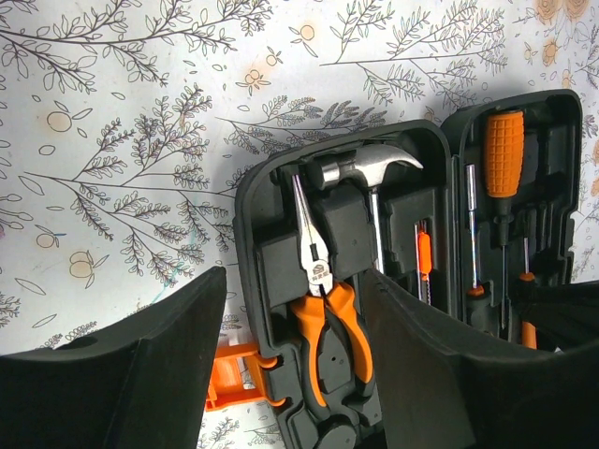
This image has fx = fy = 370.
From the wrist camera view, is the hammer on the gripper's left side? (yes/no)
No.
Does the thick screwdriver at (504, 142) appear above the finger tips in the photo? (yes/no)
Yes.
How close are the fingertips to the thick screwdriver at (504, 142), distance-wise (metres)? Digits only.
0.199
